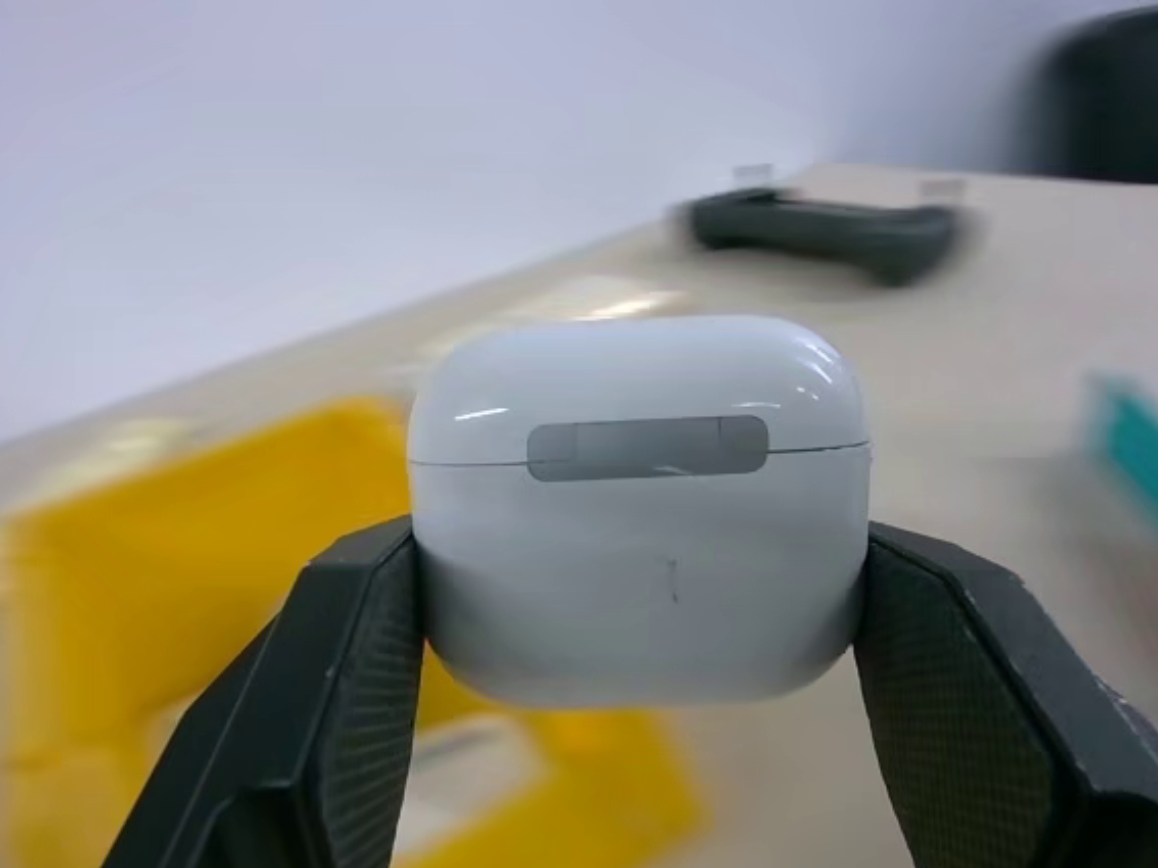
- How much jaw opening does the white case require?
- about 0.050 m
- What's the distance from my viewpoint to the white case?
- about 0.086 m
